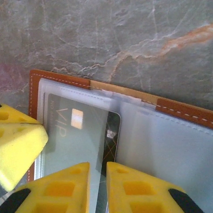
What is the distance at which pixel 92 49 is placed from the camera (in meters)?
0.099

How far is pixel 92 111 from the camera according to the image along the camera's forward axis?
10.1 cm

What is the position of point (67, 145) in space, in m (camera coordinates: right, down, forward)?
(-0.027, 0.027, 0.118)

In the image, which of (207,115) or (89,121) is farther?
(89,121)

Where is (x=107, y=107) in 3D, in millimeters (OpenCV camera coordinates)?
(0, 1, 95)

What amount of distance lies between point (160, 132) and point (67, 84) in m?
0.067

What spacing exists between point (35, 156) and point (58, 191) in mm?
46

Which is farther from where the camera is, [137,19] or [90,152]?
[90,152]

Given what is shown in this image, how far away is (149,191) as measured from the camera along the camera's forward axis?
7.0 cm

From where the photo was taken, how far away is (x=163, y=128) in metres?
0.079

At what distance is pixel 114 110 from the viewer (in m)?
0.092

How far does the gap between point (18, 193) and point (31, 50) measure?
4.24 inches

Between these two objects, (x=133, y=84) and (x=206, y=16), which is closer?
(x=206, y=16)

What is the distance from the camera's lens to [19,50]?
142 mm

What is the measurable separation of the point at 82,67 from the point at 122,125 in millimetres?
44

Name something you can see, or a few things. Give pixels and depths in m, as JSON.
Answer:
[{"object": "card", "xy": [75, 138], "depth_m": 0.112}]

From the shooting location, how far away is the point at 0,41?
0.158 meters

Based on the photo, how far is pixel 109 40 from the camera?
0.302 feet
